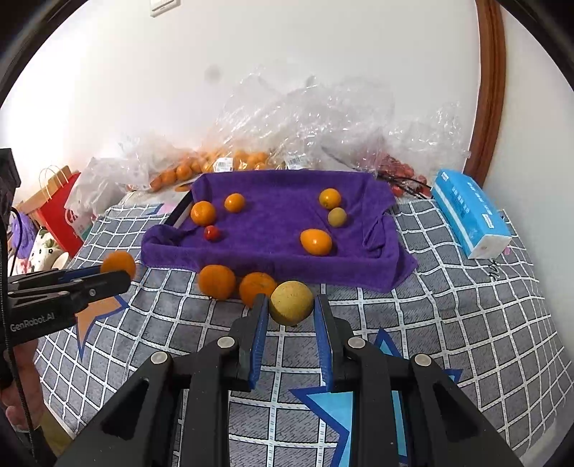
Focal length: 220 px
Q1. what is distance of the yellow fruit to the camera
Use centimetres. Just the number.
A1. 10.6

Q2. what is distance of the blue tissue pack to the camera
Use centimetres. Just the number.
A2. 24.0

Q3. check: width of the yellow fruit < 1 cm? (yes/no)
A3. No.

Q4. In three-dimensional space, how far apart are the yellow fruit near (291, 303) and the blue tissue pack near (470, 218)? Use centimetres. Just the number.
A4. 29.7

